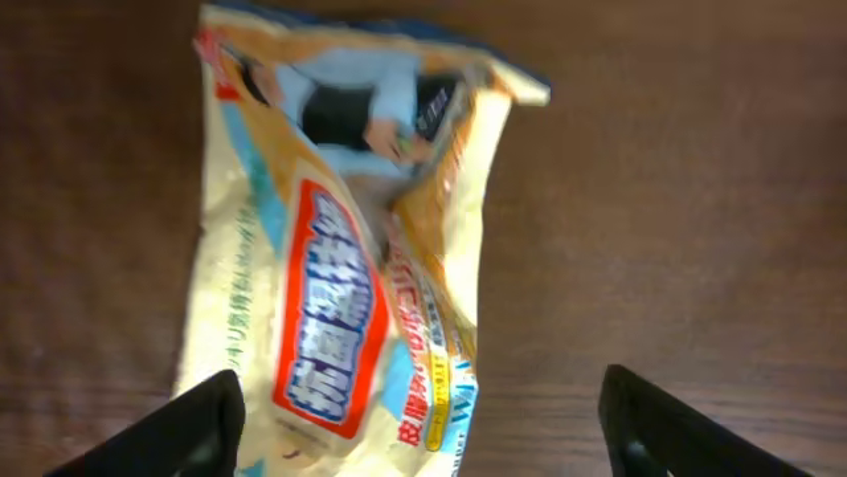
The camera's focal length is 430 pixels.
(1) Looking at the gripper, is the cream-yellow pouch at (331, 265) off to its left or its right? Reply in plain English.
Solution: The lateral correction needed for the cream-yellow pouch at (331, 265) is to the left.
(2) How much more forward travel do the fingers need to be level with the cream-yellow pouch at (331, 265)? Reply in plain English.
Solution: Looking down the gripper's axis, the fingertips are behind the cream-yellow pouch at (331, 265) by 0.053 m.
